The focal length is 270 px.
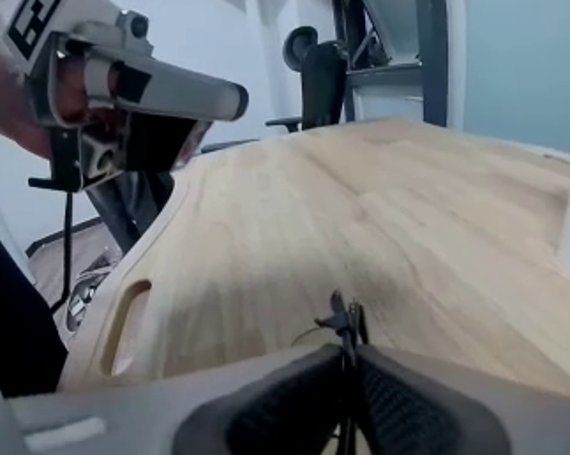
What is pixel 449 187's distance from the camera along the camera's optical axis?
322mm

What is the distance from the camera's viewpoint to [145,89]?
0.475 feet

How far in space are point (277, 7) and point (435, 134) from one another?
212.2cm

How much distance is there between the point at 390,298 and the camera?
0.634 ft

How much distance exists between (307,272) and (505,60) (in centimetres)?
106.7

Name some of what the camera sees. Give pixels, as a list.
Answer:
- thin dark-framed glasses (343,325)

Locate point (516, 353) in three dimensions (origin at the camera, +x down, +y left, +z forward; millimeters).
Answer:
(84, -139, 119)

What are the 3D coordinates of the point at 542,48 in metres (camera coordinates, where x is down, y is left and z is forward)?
(-0.584, -0.788, 0.489)

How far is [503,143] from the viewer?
442mm

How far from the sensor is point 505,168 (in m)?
0.34

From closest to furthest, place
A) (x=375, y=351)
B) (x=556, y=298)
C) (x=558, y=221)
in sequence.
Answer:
(x=375, y=351) → (x=556, y=298) → (x=558, y=221)

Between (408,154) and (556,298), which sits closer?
(556,298)

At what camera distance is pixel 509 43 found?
0.60 meters

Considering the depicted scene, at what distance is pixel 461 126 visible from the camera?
0.97 m

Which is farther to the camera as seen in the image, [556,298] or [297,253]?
[297,253]

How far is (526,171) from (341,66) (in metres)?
0.94

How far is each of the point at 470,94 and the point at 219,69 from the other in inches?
91.52

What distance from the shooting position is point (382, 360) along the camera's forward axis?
0.301 ft
